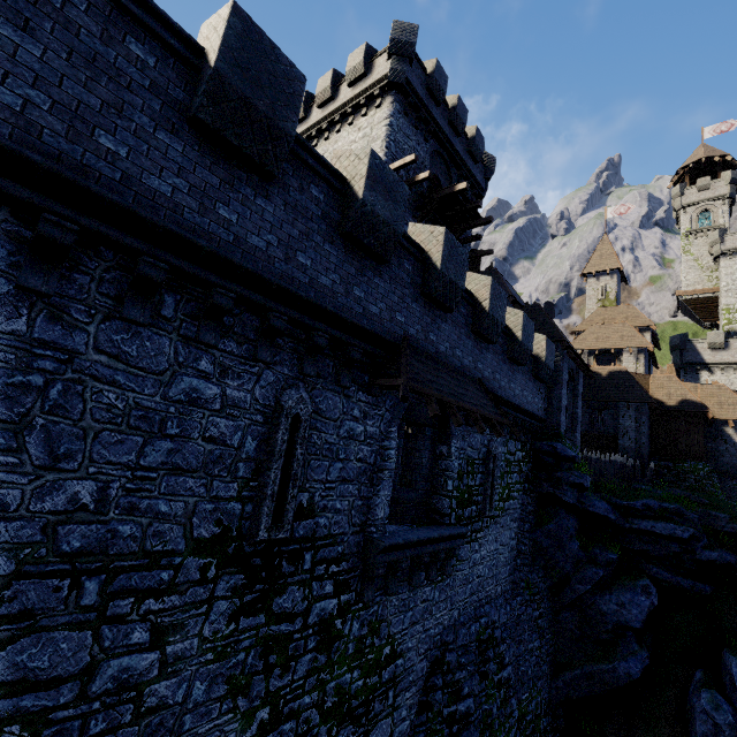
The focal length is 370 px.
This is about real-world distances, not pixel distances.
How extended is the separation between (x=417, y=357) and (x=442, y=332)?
6.04 feet

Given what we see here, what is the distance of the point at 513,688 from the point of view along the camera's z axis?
13008 millimetres

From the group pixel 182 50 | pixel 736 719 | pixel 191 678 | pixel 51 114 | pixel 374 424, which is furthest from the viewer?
pixel 736 719

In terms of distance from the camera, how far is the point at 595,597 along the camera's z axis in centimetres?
1700

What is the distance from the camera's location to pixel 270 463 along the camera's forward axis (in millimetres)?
6363

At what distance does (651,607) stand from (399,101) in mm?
27189

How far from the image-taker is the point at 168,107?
491cm

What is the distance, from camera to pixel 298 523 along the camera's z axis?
22.7 ft

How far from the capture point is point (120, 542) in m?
4.77

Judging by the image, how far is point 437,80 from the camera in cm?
2017

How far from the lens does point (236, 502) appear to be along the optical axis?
5.99m

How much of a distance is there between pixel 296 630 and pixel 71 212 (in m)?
7.44

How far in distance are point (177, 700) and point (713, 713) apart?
18.4 metres

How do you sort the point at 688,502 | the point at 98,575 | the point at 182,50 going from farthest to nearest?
the point at 688,502 > the point at 182,50 > the point at 98,575

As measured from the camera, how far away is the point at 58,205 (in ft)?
13.4

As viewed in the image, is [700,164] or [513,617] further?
[700,164]

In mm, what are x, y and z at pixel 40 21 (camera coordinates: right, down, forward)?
(-3509, -3719, 3947)

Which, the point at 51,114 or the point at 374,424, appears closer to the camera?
the point at 51,114

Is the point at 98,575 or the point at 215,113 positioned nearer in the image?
the point at 98,575

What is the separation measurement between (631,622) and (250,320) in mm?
20661

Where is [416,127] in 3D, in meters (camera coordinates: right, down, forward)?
(2.61, -13.17, 20.11)

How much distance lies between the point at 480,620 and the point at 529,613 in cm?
446

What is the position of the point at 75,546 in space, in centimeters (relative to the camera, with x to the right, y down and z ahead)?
(-352, 213, 442)
